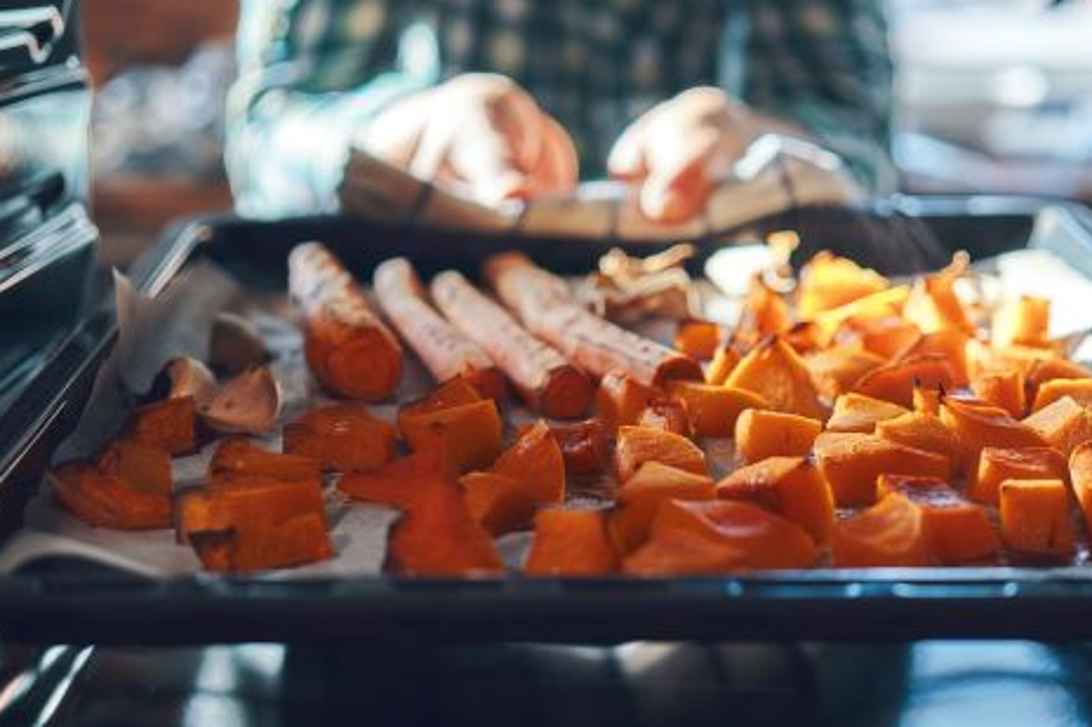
**What is the depth value of the roasted carrot at pixel [582, 325]? Report lengths in centimetres.**
Close to 91.7 cm.

**Which one is closer to the lens, the orange vegetable chunk at pixel [740, 530] or point [471, 224], in this image?**
Looks like the orange vegetable chunk at pixel [740, 530].

**Do you think point [641, 151] or point [262, 556] is closer to the camera?**
Point [262, 556] is nearer.

**Can you tell how far point [594, 222] is from the camera? Report lengths in centimetres.**
Roughly 105.9 cm from the viewpoint.

